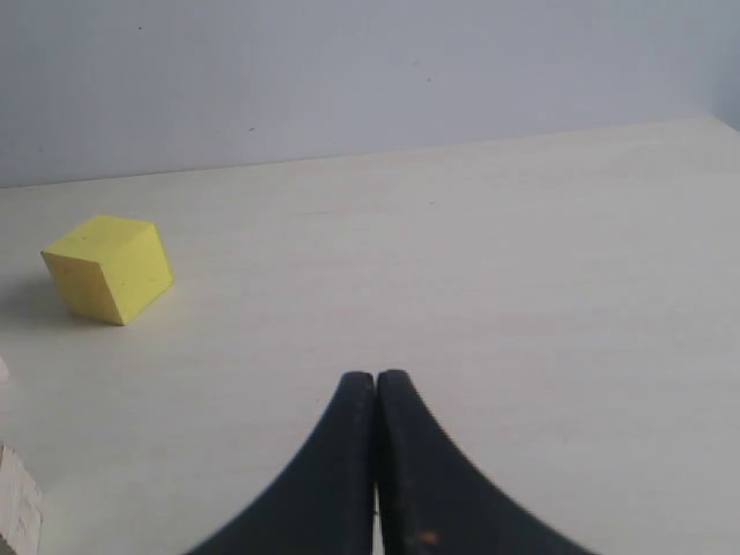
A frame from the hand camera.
Relative to the hand, does the yellow cube located at x=109, y=266 fall on the left or right? -> Left
Which horizontal and vertical shift centers the end effector on the smallest bare wood cube located at x=19, y=491? -> Left by 0.179 meters and down by 0.143 meters
